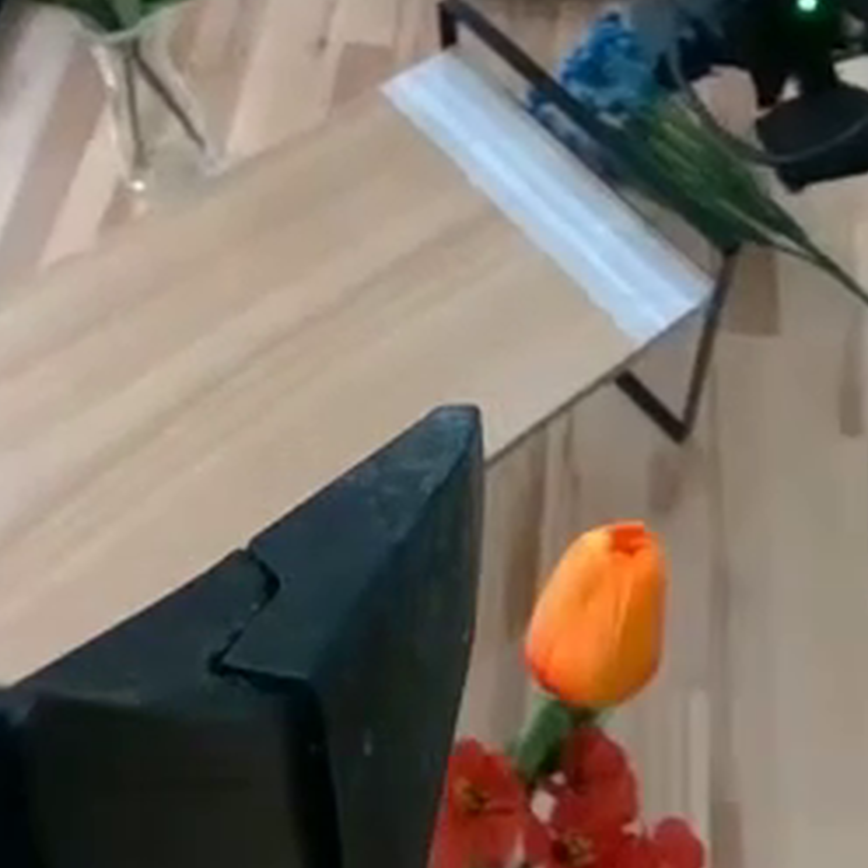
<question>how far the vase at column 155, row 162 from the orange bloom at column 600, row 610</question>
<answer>54.2 centimeters</answer>
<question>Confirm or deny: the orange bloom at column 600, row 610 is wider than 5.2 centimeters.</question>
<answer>No</answer>
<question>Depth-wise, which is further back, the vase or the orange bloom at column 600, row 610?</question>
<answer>The vase</answer>
